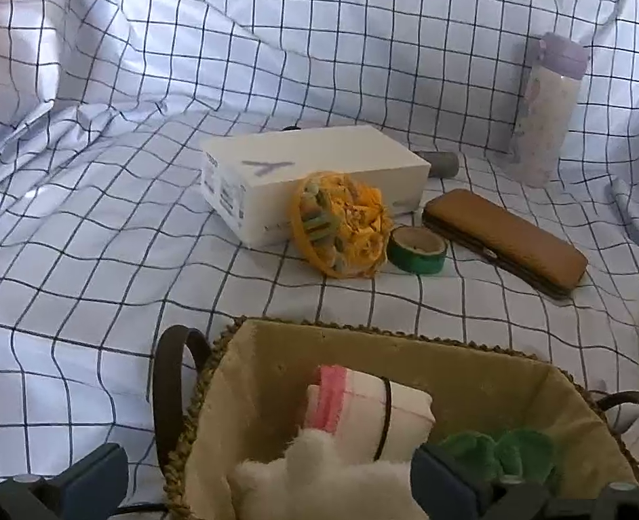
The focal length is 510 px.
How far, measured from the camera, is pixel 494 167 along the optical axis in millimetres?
594

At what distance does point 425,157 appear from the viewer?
20.61 inches

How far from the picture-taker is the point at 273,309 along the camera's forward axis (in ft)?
1.069

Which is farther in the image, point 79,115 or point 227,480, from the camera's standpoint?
point 79,115

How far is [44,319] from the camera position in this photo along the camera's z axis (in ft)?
1.011

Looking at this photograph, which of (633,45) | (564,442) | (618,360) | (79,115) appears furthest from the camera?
(633,45)

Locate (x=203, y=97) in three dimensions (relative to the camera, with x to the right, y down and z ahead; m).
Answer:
(-0.140, -0.208, 0.604)

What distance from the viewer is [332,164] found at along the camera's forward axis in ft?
1.320

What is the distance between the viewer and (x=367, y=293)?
34.5cm

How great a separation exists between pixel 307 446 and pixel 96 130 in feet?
1.404

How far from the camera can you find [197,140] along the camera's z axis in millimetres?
530

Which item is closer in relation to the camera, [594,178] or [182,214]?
[182,214]

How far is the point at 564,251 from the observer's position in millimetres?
416

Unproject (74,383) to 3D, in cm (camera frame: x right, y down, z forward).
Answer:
(-16.2, 7.9, 30.1)

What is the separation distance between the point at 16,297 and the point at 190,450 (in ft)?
0.716

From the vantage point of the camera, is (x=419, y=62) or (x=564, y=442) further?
(x=419, y=62)

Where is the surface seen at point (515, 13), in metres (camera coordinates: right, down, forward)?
(0.247, -0.313, 0.546)

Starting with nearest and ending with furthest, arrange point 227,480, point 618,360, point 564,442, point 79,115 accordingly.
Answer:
1. point 227,480
2. point 564,442
3. point 618,360
4. point 79,115

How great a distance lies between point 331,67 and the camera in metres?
0.602

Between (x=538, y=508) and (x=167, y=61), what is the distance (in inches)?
24.11

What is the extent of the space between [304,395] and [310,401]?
0.034 metres

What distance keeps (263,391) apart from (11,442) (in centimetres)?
19.1

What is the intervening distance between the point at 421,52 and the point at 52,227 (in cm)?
46.0
